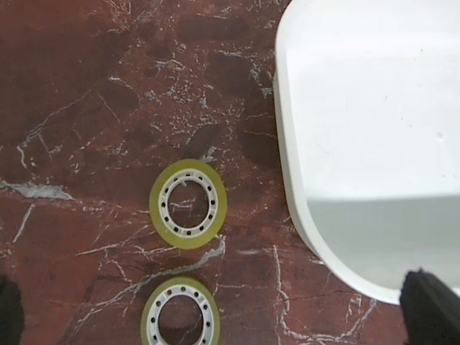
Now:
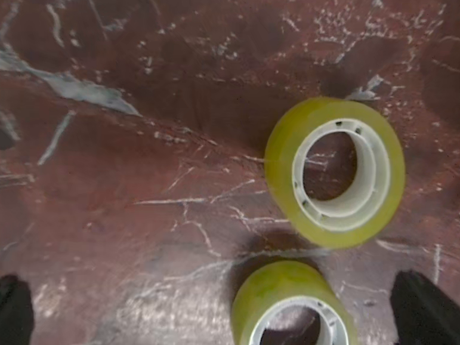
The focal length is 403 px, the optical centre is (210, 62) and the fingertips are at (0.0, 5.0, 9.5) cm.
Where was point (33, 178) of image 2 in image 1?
[10, 251]
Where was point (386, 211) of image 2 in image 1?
[219, 221]
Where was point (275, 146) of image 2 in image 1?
[151, 199]
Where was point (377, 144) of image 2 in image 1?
[209, 182]
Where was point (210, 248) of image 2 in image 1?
[124, 276]
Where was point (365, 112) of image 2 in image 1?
[198, 165]
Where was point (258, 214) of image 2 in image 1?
[153, 247]
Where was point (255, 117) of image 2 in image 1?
[142, 186]
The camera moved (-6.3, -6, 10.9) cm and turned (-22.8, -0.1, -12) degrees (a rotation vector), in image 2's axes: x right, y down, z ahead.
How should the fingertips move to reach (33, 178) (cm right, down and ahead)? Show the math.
Match in image 1: (10, 251)
Lens distortion: small, but non-square pixels can throw off triangulation
Estimated depth ≈ 14.4 cm
Right of the camera ≈ -6.4 cm
Down from the camera ≈ 3.9 cm
From the fingertips = (right, down, depth) - fingertips = (-6.4, 3.9, 14.4) - (0.0, 5.0, 9.5) = (-6.4, -1.1, 4.9) cm
Is that point where the fingertips would close? no
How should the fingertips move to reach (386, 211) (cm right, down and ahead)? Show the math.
Match in image 1: (219, 221)
Lens distortion: small
Corrected for the turn = (219, 221) rotated by (22.8, 0.1, 12) degrees = (204, 53)
Shift in x = 204 - 386 = -182 px
Pixels from centre = 204 - 210 = -6 px
Depth = (focal length · move right - pixels from centre · move ahead) / shift = (403 · (-6.3) - (-6) · 10.9) / (-182) = (-2538.9 - (-65.4)) / (-182) = -2473.5 / (-182) = 13.6 cm
Right of the camera ≈ 6.0 cm
Down from the camera ≈ 4.7 cm
From the fingertips = (right, down, depth) - fingertips = (6.0, 4.7, 13.6) - (0.0, 5.0, 9.5) = (6.0, -0.3, 4.1) cm
Is that point where the fingertips would close? no
